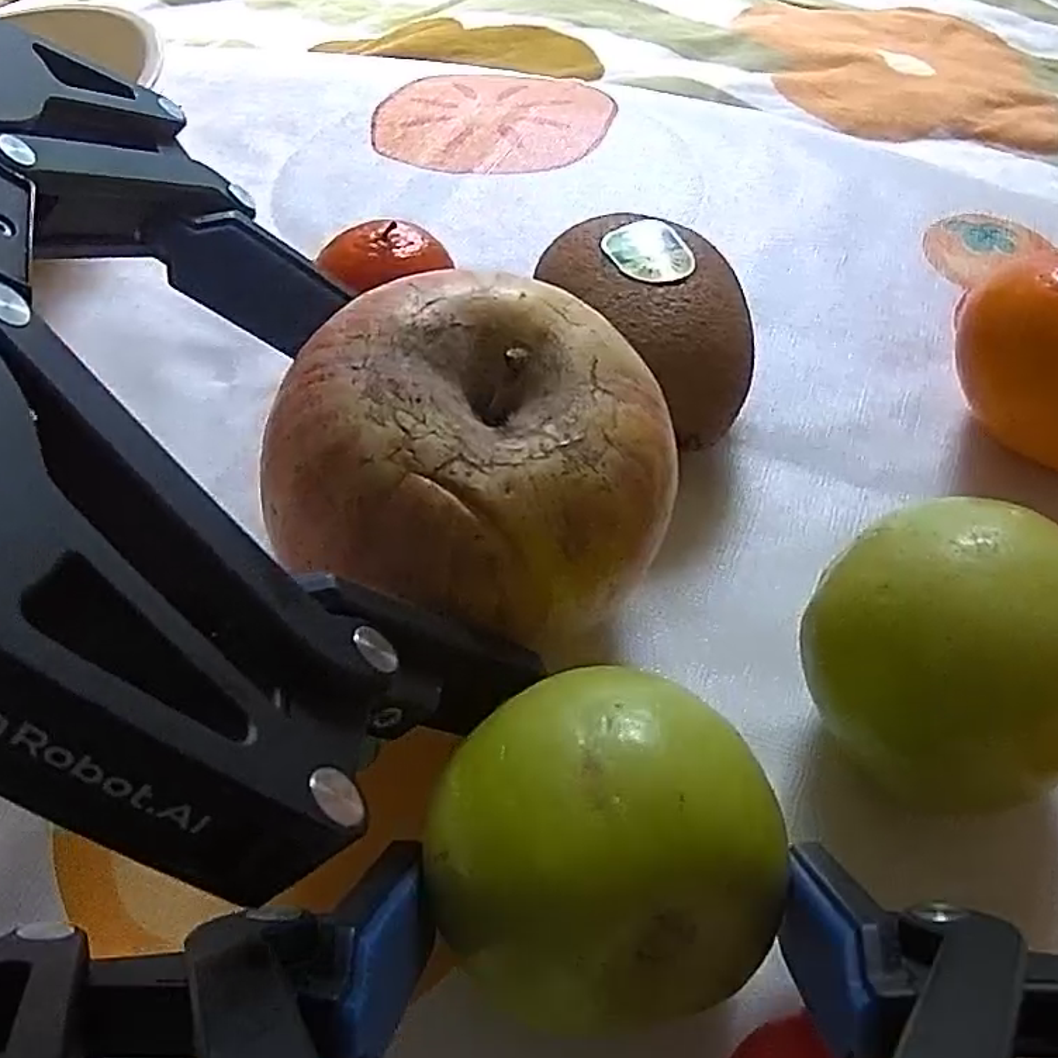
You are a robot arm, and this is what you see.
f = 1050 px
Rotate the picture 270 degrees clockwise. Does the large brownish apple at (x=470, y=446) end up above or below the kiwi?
below
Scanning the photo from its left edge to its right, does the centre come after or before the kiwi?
before
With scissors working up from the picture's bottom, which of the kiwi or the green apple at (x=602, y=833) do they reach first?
the green apple
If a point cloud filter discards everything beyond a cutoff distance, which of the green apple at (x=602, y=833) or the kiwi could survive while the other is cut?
the green apple
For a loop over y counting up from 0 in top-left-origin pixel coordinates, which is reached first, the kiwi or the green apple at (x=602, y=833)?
the kiwi
